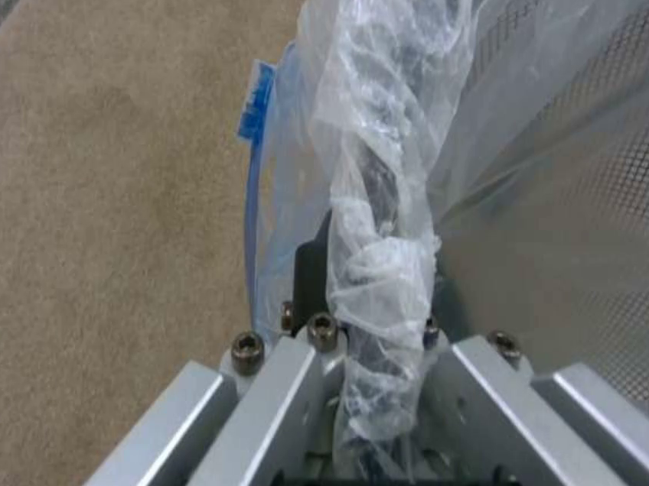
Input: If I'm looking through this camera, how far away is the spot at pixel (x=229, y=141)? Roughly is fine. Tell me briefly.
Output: From where the picture was taken, the spot at pixel (x=229, y=141) is about 50 cm away.
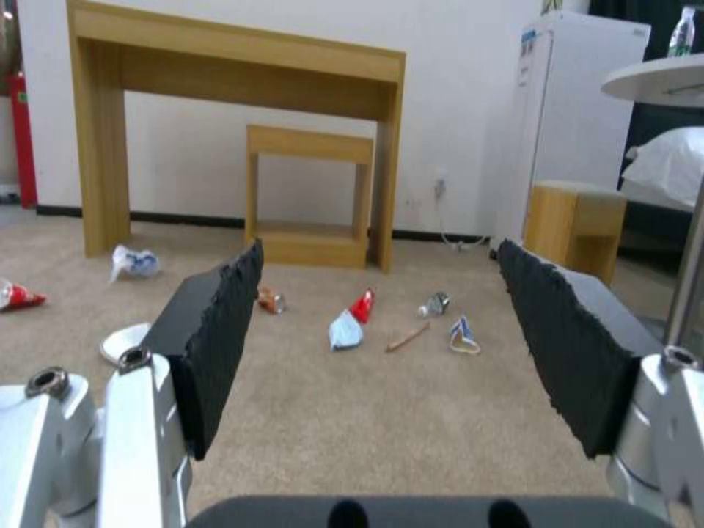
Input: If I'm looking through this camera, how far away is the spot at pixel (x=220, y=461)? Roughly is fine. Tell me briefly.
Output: From where the picture was taken, the spot at pixel (x=220, y=461) is about 68 cm away.
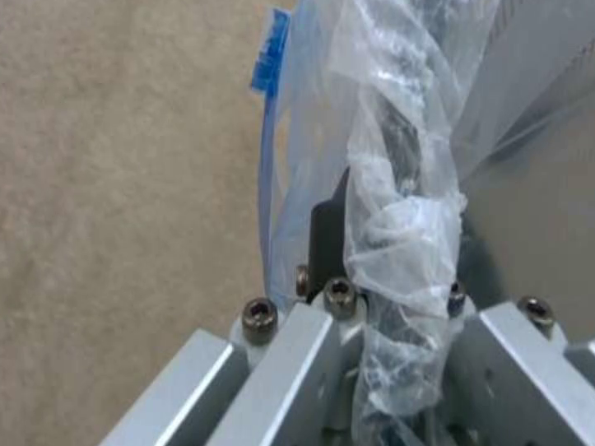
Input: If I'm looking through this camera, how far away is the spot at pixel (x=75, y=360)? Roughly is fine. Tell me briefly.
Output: From where the picture was taken, the spot at pixel (x=75, y=360) is about 40 cm away.
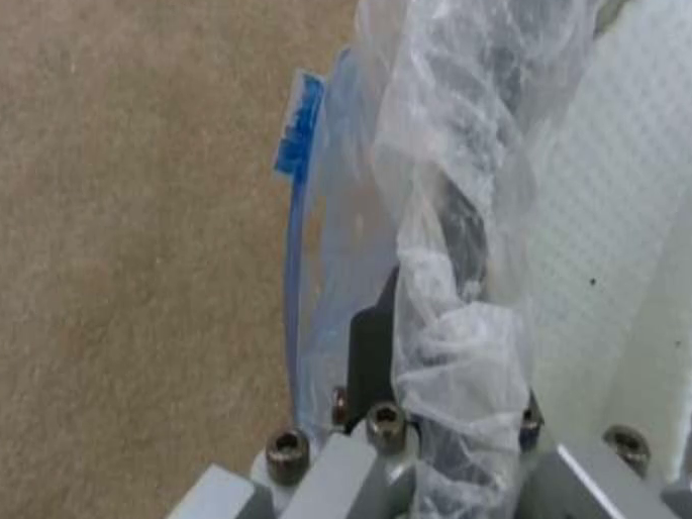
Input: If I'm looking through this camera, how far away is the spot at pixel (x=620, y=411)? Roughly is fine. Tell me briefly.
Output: From where the picture was taken, the spot at pixel (x=620, y=411) is about 17 cm away.
